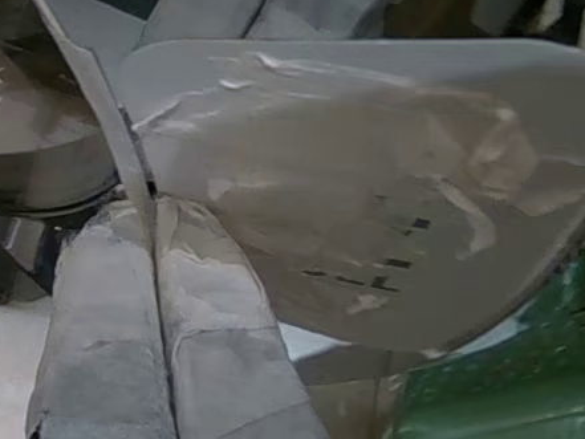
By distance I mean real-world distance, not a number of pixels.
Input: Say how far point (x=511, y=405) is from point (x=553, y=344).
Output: Roughly 10.2 cm.
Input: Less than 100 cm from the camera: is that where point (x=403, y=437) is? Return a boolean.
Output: true
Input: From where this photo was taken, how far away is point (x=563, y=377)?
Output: Maybe 70.7 cm.
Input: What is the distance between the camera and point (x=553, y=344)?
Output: About 63.4 cm.
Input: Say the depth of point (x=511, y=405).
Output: 71.6 cm, roughly.
